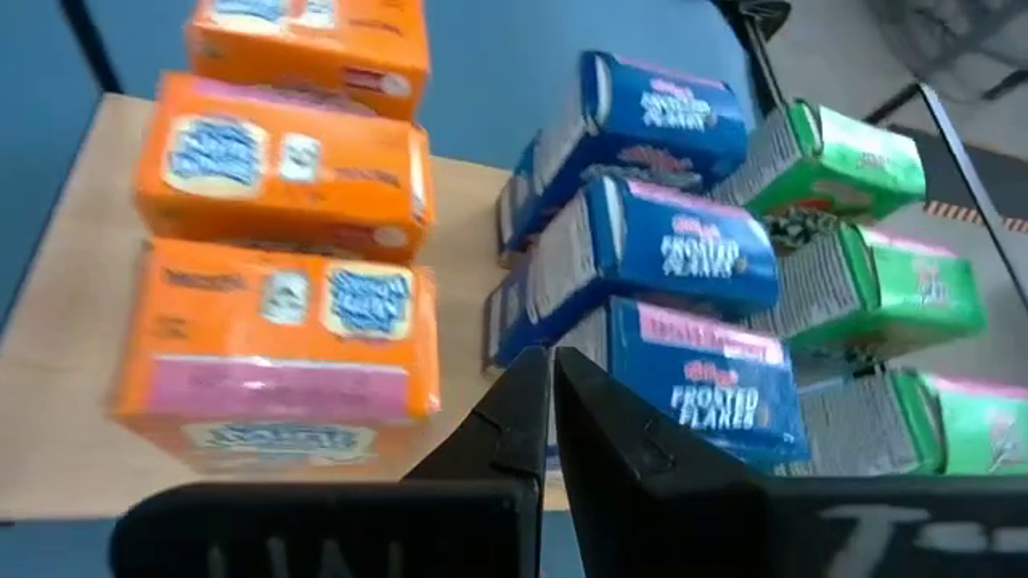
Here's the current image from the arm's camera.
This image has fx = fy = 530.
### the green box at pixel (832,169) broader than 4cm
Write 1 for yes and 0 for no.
1

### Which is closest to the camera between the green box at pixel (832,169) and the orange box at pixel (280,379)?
The orange box.

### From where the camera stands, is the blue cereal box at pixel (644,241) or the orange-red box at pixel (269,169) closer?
The orange-red box.

